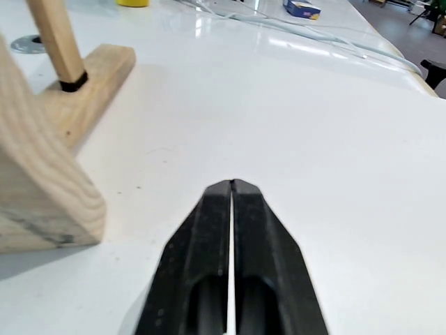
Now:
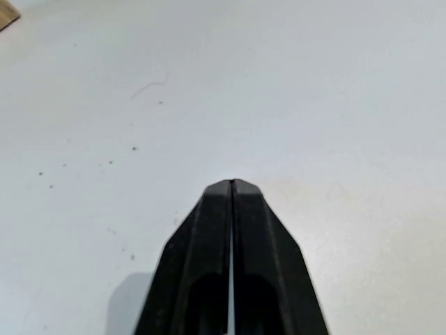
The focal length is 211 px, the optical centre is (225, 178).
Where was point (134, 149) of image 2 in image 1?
[136, 187]
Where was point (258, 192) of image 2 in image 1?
on the gripper
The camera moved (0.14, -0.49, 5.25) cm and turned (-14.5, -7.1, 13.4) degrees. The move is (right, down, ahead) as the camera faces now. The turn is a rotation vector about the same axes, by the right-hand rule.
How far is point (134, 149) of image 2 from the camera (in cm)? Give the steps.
Match in image 1: (136, 187)
Lens distortion: small
Without the rotation = (136, 187) rotated by (14.5, 7.1, -13.4) degrees = (163, 151)
Shift in x = 163 - 134 = 29 px
Pixels from centre = 163 - 225 = -62 px
Depth = (focal length × move right - pixels from centre × move ahead) / shift = (211 × 0.14 - (-62) × 5.25) / 29 = (29.54 - (-325.5)) / 29 = 355.04 / 29 = 12.2 cm
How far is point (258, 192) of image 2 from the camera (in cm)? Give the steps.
Match in image 1: it moves with the camera, so can't triangulate
Estimated depth ≈ 8.9 cm
